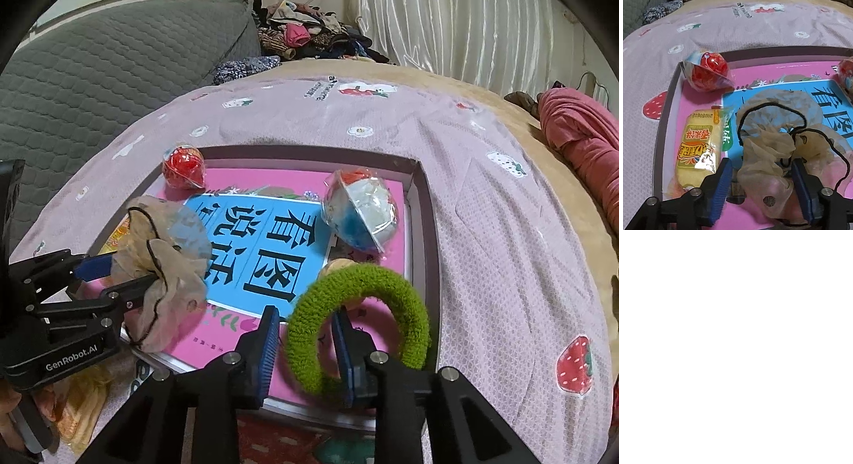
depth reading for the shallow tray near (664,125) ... 15.6 cm
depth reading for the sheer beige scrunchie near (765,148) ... 10.5 cm
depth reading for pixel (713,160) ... 12.1 cm
